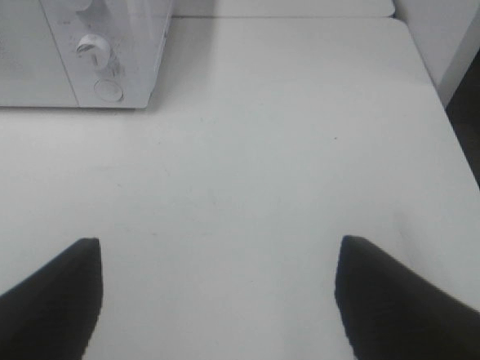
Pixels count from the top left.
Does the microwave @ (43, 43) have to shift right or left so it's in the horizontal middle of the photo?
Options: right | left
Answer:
right
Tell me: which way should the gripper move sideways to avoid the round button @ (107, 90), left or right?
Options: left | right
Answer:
right
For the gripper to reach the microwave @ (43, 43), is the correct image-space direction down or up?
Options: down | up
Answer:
up
